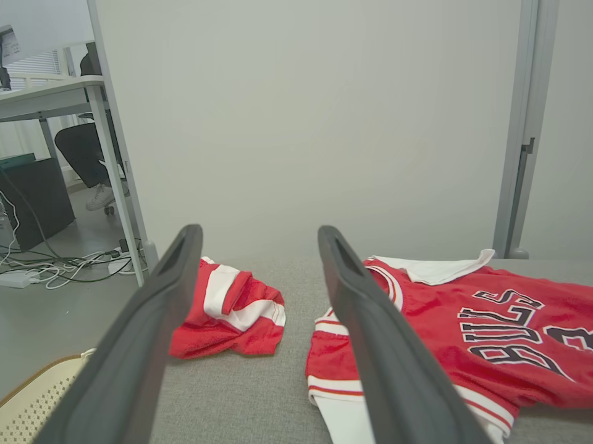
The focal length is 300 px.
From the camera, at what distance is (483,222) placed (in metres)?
0.741

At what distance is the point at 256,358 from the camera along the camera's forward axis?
0.313m

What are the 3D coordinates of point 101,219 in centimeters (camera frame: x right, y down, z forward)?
(-131.6, -1.7, 192.6)

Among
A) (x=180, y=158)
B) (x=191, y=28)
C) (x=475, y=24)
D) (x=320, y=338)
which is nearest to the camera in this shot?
(x=320, y=338)

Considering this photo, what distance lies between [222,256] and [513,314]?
739mm

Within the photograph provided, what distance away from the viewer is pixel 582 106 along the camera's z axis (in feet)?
2.075

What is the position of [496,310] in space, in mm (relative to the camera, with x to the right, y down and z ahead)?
(214, 95, 340)

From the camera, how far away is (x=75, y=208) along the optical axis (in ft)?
7.212

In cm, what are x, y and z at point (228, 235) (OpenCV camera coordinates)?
(-20.0, 4.0, 88.7)

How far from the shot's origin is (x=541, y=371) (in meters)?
0.239

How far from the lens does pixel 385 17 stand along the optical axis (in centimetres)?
62.6

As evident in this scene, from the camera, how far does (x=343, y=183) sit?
30.27 inches

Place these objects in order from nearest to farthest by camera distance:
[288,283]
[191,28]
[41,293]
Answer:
[288,283] < [191,28] < [41,293]

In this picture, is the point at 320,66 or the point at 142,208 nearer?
the point at 320,66

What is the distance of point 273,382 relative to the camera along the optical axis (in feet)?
0.935

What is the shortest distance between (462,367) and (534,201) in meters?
0.629

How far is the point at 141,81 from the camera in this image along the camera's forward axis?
765 millimetres

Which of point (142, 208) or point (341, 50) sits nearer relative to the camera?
point (341, 50)

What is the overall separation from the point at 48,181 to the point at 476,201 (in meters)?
2.147

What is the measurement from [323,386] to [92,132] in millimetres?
2016

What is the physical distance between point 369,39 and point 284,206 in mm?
436

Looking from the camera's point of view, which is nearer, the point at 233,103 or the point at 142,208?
the point at 233,103

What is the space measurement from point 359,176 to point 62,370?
0.808 meters
